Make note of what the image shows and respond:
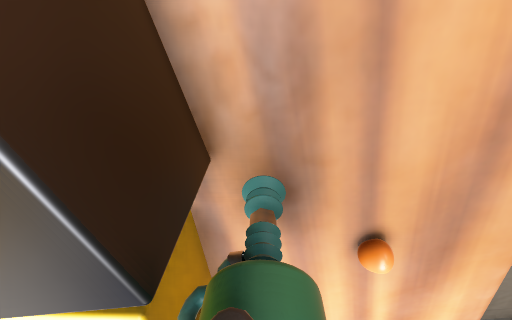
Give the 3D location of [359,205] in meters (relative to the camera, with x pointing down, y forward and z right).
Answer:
(0.026, 0.125, 0.060)

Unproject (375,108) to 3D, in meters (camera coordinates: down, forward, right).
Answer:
(-0.023, 0.096, 0.053)

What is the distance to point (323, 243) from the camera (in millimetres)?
144

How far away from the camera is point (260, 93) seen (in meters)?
0.094

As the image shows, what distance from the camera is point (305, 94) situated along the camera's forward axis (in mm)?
94

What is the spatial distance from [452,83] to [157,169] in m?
0.118

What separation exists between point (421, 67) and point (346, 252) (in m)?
0.117

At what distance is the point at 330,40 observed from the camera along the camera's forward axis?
3.26 inches

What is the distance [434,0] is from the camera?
75 mm

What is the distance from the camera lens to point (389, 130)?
10.1 centimetres

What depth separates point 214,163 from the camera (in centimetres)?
11.4

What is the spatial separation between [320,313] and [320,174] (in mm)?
67

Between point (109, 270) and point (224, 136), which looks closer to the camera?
point (109, 270)

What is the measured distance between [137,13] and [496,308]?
288.1 centimetres

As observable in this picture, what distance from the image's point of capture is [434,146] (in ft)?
0.341

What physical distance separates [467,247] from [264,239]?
5.70 inches

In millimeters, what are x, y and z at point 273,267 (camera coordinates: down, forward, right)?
(32, 64, 5)

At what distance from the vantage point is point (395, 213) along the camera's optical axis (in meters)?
0.127

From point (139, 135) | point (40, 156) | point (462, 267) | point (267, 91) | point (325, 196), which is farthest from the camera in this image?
point (462, 267)

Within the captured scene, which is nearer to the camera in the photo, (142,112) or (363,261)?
(142,112)

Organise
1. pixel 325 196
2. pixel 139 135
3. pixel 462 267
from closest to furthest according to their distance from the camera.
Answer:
pixel 139 135
pixel 325 196
pixel 462 267

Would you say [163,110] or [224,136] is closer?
[163,110]
